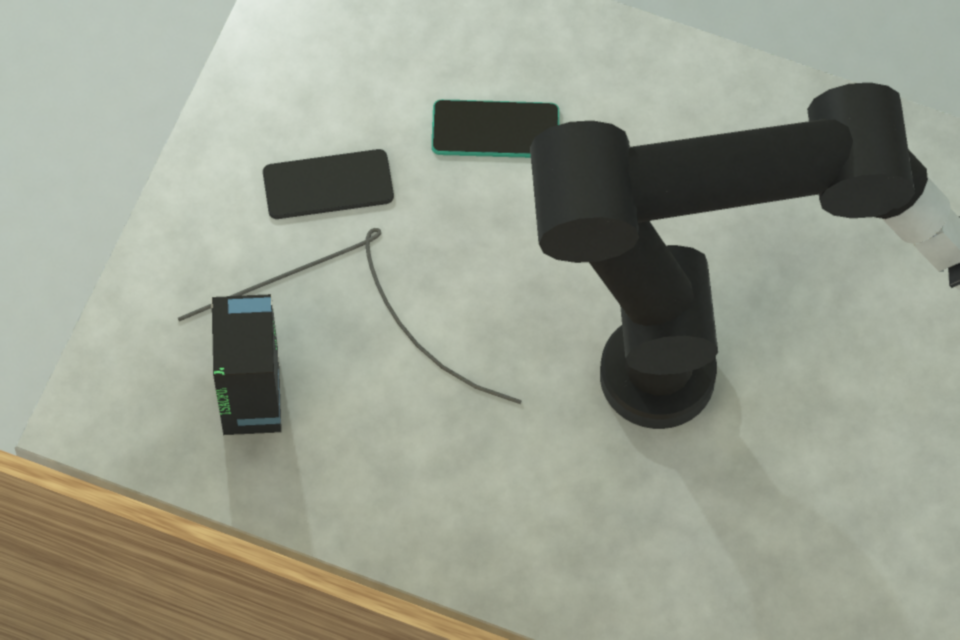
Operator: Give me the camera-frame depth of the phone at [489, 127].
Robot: The camera is separated from the phone at [489, 127] by 3.63 meters.
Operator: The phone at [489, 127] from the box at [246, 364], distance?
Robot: The box at [246, 364] lies at a distance from the phone at [489, 127] of about 0.48 meters.
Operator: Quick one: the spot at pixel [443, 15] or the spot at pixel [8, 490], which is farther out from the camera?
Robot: For the spot at pixel [8, 490] versus the spot at pixel [443, 15], the deeper object is the spot at pixel [443, 15].
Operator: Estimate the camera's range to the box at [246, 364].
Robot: The distance from the camera to the box at [246, 364] is 3.33 meters.
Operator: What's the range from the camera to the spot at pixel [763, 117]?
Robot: In camera coordinates, the spot at pixel [763, 117] has a depth of 3.65 meters.
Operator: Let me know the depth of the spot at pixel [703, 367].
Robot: The spot at pixel [703, 367] appears at a camera distance of 3.47 meters.
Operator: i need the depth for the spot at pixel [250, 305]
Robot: The spot at pixel [250, 305] has a depth from the camera of 3.36 meters.
